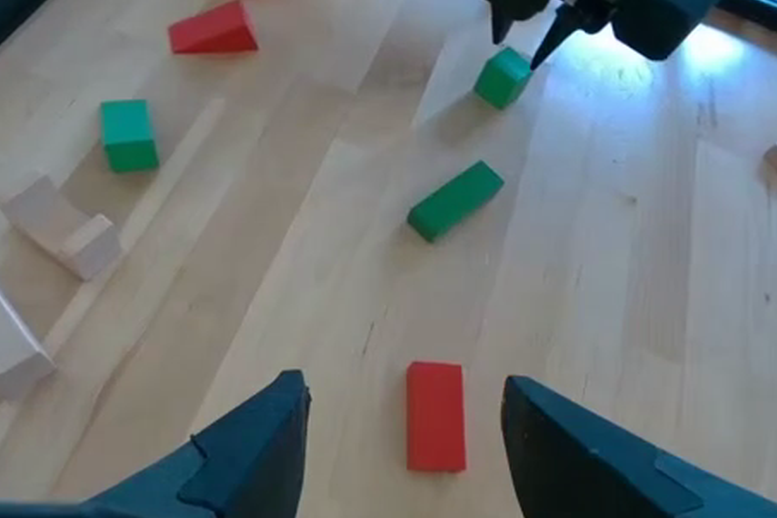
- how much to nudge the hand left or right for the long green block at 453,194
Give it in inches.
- right by 2.3 in
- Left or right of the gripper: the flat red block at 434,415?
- right
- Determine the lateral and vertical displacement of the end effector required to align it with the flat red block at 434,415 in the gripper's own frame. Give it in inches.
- right by 1.3 in / down by 4.5 in
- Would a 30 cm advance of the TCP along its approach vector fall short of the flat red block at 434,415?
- nope
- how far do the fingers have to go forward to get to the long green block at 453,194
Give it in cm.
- 30.1 cm
